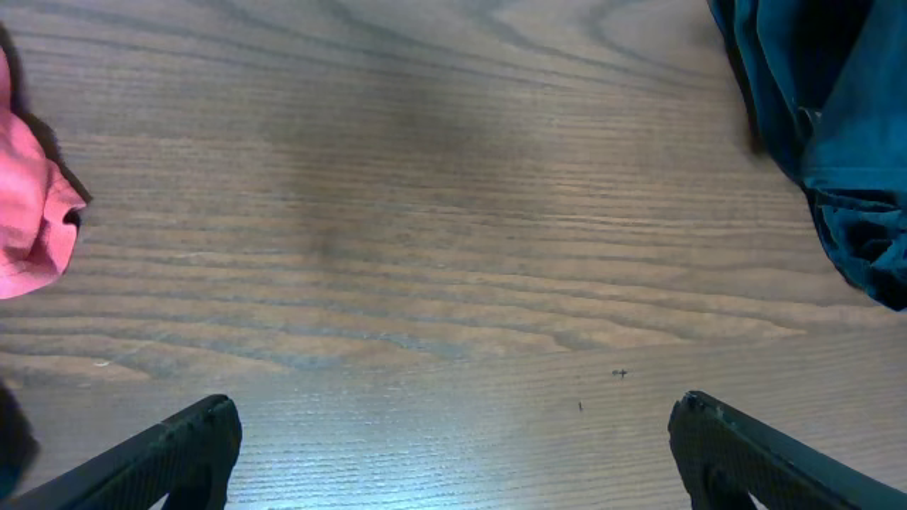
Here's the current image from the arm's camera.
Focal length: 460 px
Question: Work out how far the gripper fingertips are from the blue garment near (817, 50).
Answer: The blue garment near (817, 50) is 41.3cm away.

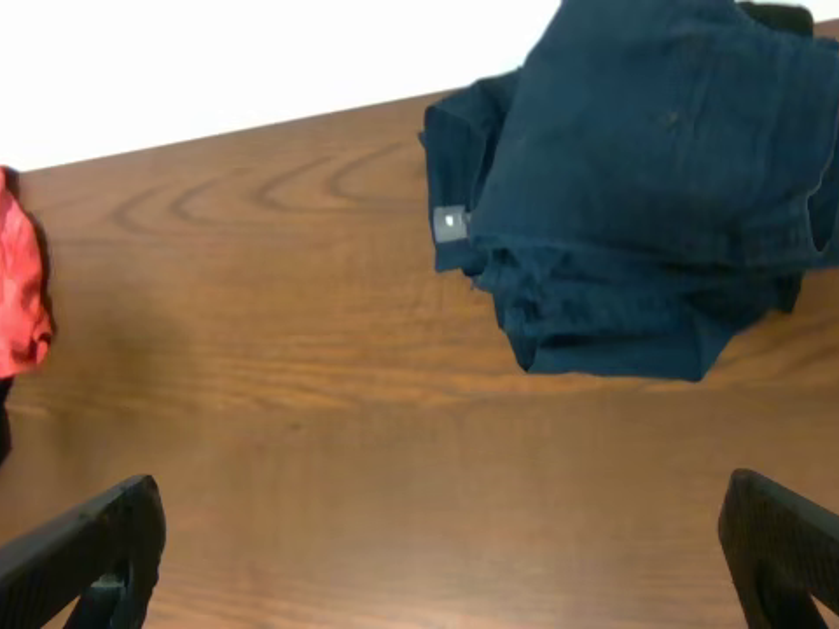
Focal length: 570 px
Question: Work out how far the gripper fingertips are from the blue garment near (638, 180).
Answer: The blue garment near (638, 180) is 38.2cm away.

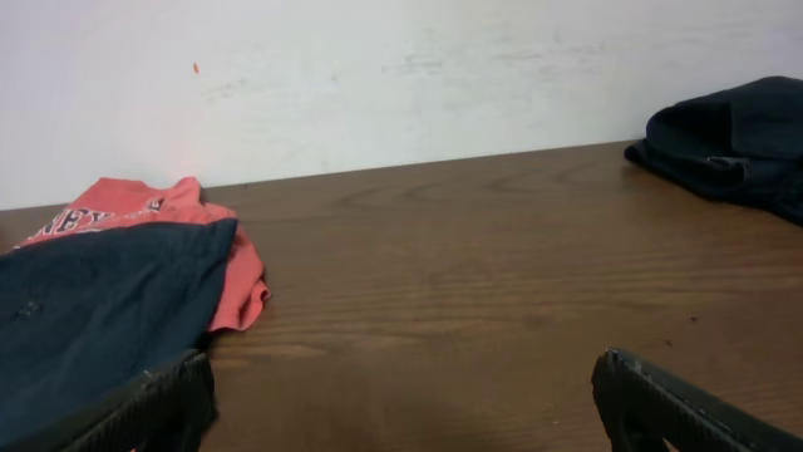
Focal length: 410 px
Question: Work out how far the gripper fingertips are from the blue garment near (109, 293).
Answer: The blue garment near (109, 293) is 34.7cm away.

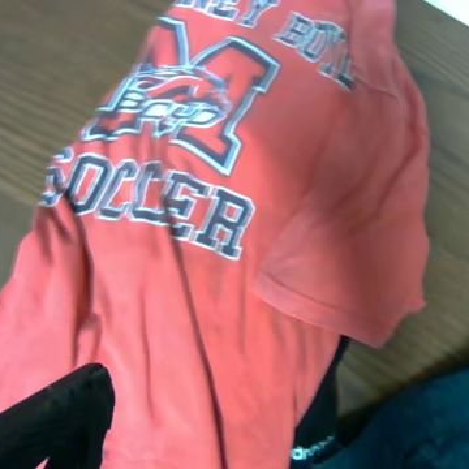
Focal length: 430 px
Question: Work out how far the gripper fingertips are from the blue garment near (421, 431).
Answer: The blue garment near (421, 431) is 26.6cm away.

